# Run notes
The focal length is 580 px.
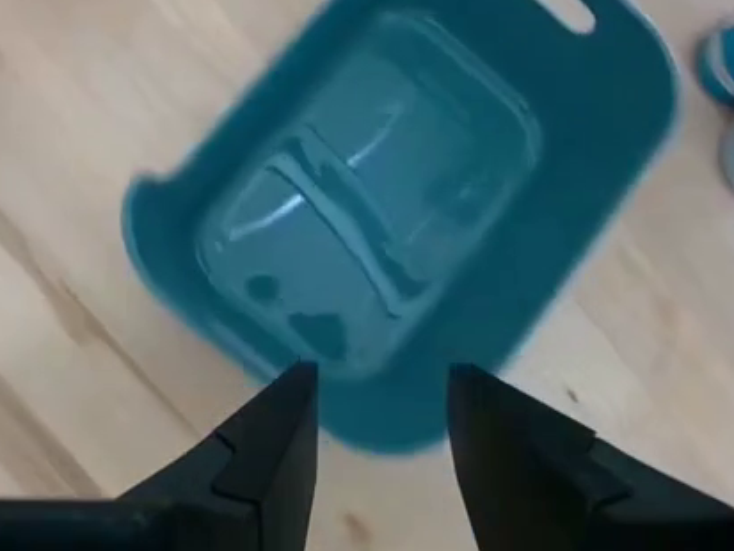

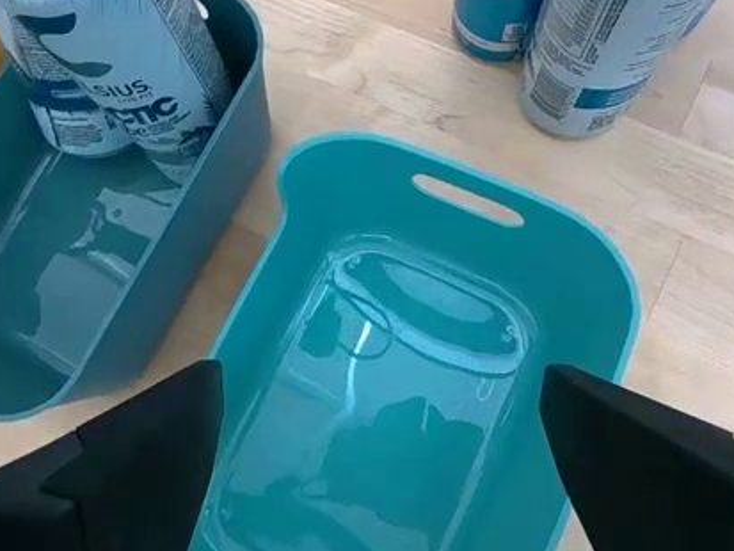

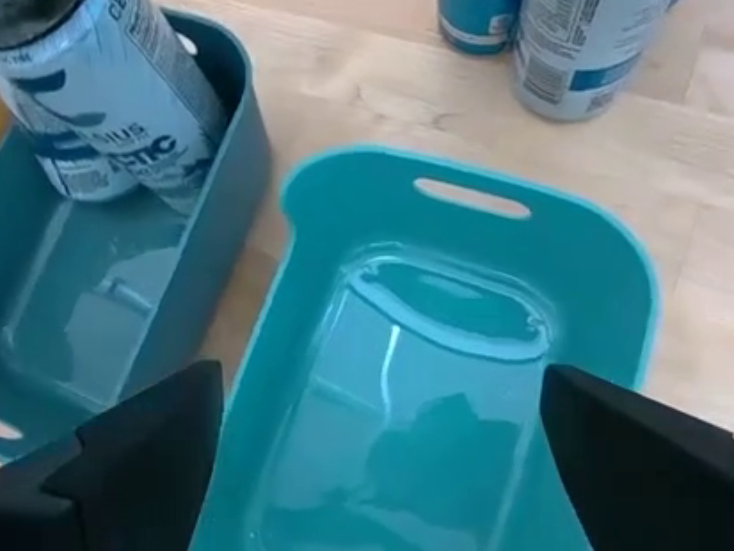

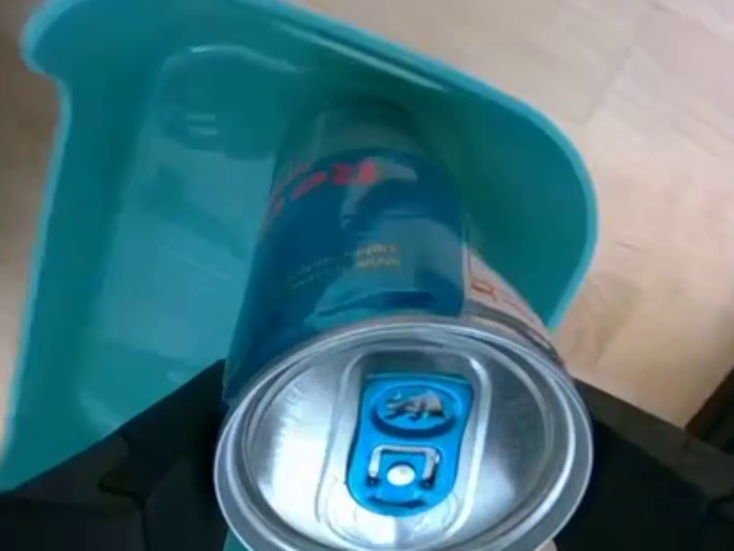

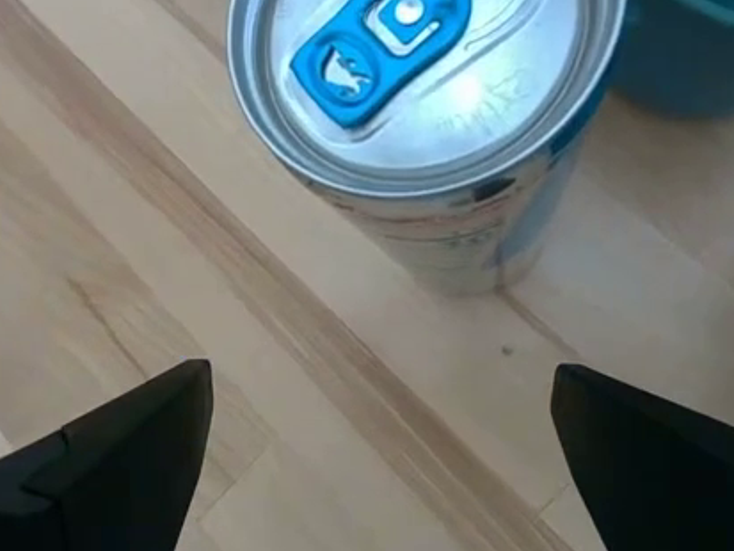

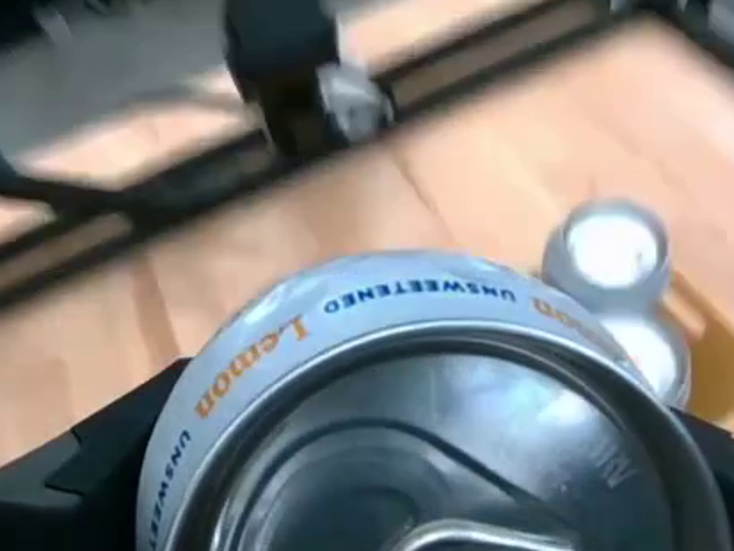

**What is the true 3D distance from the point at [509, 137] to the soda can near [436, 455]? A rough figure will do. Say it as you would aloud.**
twenty inches

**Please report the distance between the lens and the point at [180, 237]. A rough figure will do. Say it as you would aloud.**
twenty-one inches

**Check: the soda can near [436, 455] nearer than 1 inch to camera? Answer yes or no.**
no

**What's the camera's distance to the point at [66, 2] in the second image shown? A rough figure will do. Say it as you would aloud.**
seven inches

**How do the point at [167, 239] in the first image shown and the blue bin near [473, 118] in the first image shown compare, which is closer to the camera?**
the point at [167, 239] in the first image shown

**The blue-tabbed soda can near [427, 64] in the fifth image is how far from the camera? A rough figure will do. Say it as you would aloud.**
three inches

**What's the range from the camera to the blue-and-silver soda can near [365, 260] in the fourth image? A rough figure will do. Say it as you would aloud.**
three inches

